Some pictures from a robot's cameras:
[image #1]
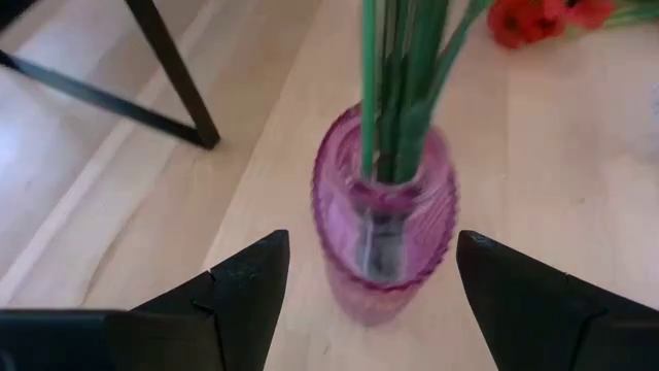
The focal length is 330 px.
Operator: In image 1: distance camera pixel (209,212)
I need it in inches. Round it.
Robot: 7 inches
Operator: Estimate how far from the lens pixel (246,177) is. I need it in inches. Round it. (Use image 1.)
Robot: 7 inches
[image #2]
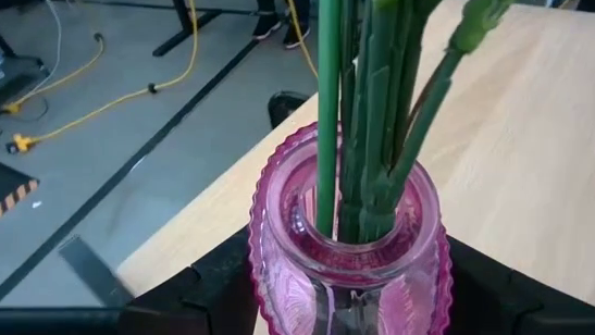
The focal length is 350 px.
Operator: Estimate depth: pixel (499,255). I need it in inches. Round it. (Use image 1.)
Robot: 3 inches
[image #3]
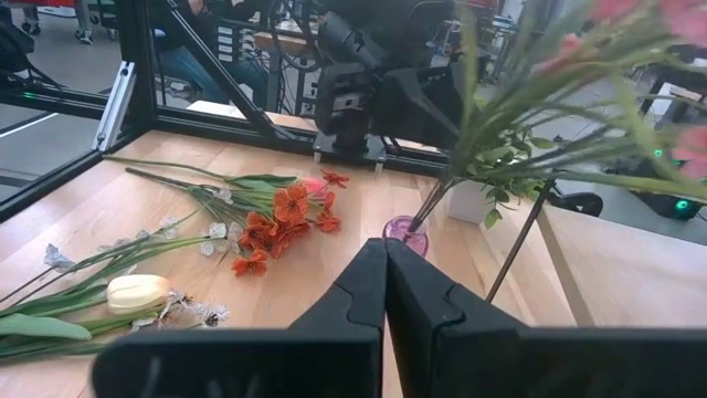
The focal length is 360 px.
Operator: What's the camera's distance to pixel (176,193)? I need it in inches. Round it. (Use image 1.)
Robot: 7 inches
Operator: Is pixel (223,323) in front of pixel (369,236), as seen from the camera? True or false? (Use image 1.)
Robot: true
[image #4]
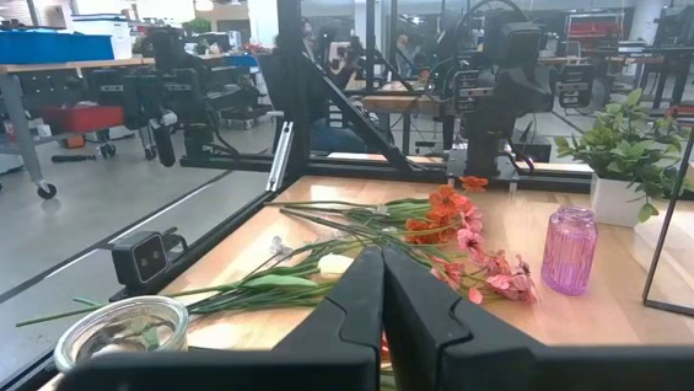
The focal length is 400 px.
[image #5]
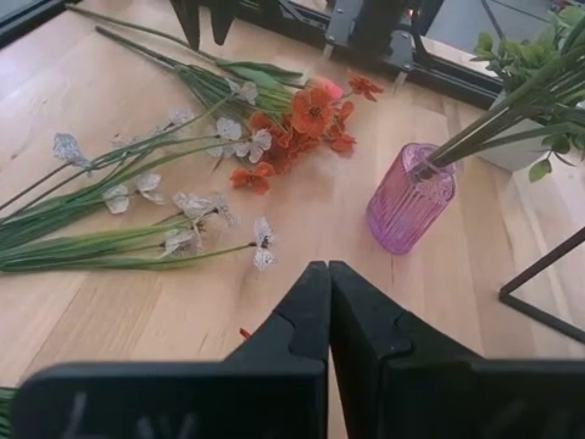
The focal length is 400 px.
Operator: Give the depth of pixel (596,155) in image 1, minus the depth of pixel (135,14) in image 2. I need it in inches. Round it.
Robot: -118 inches
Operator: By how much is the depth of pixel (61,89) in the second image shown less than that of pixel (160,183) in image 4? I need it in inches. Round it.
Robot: 39 inches
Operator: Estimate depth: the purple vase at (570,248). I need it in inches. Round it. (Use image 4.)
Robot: 16 inches
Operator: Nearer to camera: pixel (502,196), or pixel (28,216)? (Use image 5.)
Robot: pixel (28,216)
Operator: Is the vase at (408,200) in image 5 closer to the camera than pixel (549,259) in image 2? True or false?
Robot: false
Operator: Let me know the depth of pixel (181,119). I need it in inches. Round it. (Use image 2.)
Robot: 80 inches
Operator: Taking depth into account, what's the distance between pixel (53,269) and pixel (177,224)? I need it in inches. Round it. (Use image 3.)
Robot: 5 inches
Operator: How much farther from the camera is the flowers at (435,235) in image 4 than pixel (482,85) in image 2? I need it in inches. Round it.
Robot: 10 inches
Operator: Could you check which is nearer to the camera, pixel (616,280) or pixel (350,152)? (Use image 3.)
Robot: pixel (616,280)
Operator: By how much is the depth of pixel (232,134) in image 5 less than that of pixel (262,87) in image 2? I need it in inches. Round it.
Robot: 71 inches
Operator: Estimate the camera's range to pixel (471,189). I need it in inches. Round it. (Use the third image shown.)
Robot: 19 inches
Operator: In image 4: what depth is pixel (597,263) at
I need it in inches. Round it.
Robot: 18 inches
